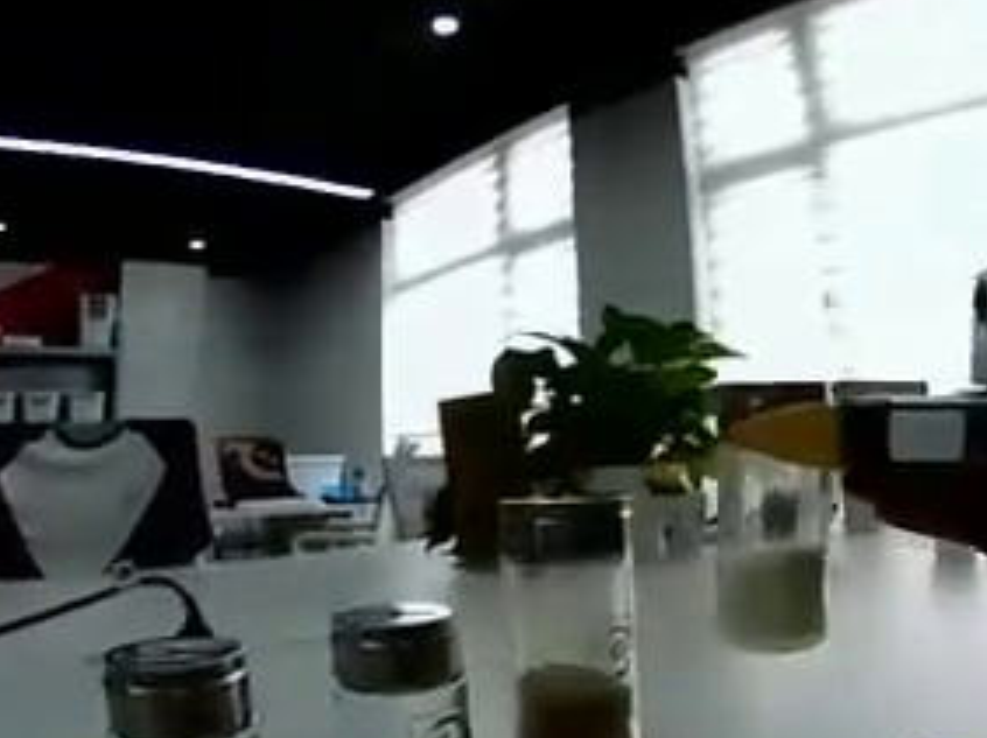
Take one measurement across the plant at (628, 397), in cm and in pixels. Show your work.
Actual size ≈ 31.0 cm
Edges: (497, 394), (707, 400)
Size in pixels = sqrt((707 - 497)^2 + (400 - 394)^2) = 210 px
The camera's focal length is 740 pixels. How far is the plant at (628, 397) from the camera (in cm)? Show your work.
Distance from the camera = focal length * actual size / size in pixels = 740 * 31.0 / 210 = 109.2 cm
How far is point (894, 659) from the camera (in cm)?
42.5
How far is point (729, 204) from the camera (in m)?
2.77
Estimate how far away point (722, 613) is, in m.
0.32
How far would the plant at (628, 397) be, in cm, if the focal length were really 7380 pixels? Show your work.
Distance from the camera = focal length * actual size / size in pixels = 7380 * 31.0 / 210 = 1089.4 cm
